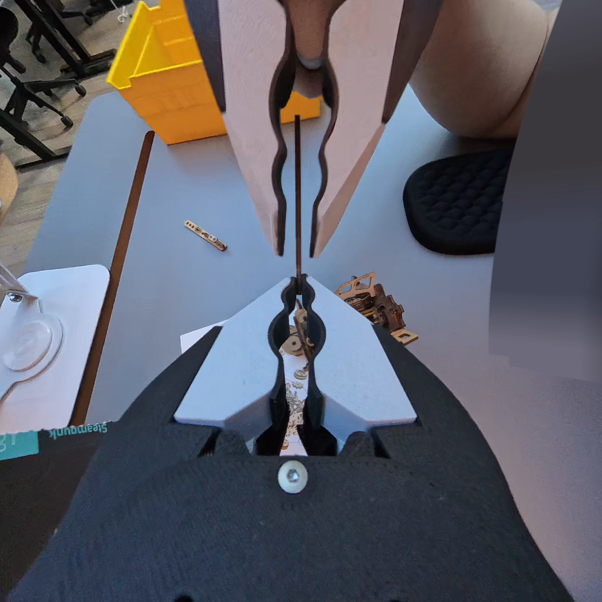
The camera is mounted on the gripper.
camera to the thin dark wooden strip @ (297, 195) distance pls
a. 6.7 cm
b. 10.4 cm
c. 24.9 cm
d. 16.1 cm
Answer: d.
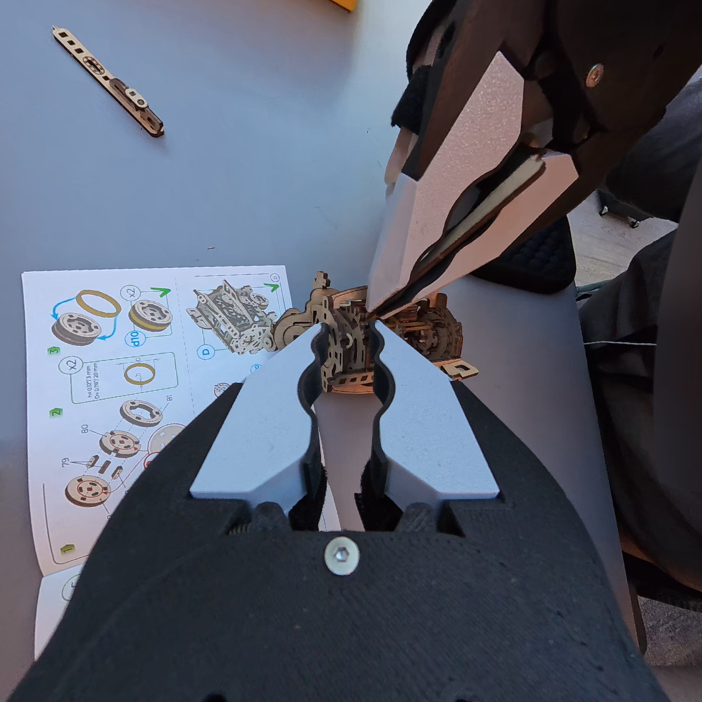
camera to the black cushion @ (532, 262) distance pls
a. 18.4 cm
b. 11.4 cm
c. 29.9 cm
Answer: c.
